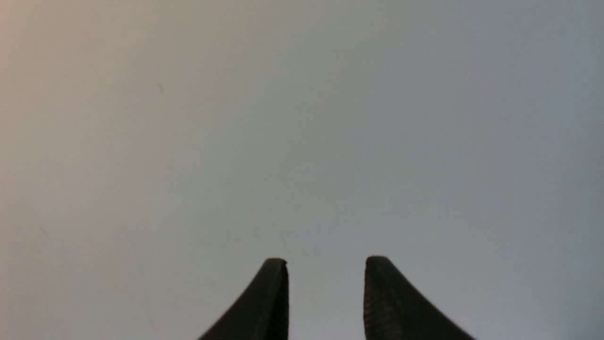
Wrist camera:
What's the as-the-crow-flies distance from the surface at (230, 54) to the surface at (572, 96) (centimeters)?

A string stretched from the surface at (230, 54) to the surface at (572, 96) would measure 41.3 cm.

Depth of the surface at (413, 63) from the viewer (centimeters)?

Seen from the camera, the surface at (413, 63) lies at a depth of 51.8 cm.

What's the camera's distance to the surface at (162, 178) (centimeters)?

Looking through the camera, the surface at (162, 178) is about 57.2 cm away.

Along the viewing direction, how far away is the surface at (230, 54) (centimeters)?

The surface at (230, 54) lies at roughly 52.6 cm from the camera.

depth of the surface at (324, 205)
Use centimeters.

The depth at the surface at (324, 205) is 56.8 cm.

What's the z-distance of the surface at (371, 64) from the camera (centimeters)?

From the viewpoint of this photo, the surface at (371, 64) is 52.1 cm away.

